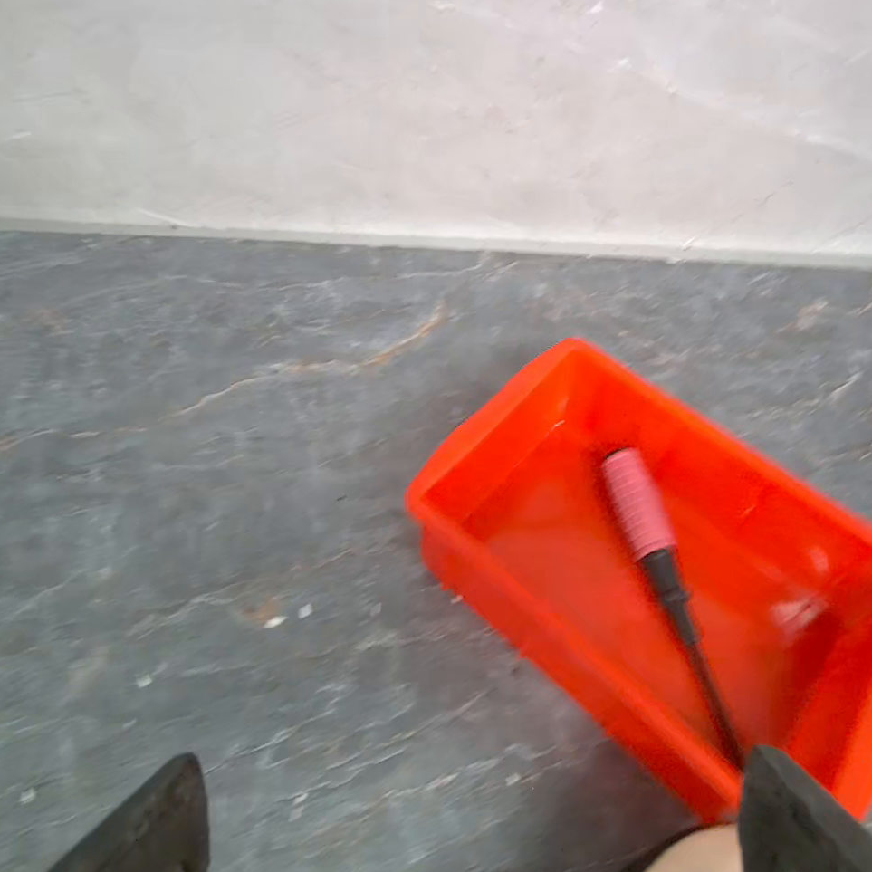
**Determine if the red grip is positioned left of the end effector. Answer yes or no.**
No.

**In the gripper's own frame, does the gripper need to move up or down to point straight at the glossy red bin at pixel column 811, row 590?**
Down.

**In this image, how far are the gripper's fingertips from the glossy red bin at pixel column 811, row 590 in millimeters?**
Roughly 269 millimeters.

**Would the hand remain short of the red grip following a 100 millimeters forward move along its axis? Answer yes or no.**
Yes.

